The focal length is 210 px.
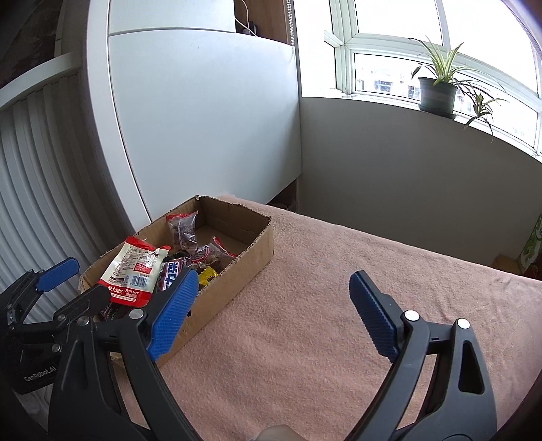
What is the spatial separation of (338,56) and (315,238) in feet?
4.356

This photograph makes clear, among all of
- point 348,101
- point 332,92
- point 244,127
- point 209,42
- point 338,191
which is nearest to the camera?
point 209,42

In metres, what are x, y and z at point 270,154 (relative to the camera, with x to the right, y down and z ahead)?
(-0.005, -0.184, 0.632)

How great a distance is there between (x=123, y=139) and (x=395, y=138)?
73.4 centimetres

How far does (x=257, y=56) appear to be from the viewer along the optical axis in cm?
44.7

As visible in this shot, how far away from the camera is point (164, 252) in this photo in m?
0.231

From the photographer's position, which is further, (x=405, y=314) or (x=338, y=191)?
(x=338, y=191)

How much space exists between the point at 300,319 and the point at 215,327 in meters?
0.099

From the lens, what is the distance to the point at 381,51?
0.889 m

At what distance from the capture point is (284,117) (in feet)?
2.108

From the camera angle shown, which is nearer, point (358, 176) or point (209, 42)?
point (209, 42)

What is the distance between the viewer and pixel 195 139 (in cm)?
38.6

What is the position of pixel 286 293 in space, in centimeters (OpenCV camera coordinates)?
(1.8, 9.9, 24.8)

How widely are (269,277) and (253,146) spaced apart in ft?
1.286

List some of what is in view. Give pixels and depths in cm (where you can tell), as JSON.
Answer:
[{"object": "pink cloth", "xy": [339, 305], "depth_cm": 22.5}, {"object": "potted plant", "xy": [437, 92]}, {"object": "box", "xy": [251, 261], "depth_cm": 24.6}]

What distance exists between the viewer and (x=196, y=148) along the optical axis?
0.395 meters

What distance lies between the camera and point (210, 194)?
0.465 metres

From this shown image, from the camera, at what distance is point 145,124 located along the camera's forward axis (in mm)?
281
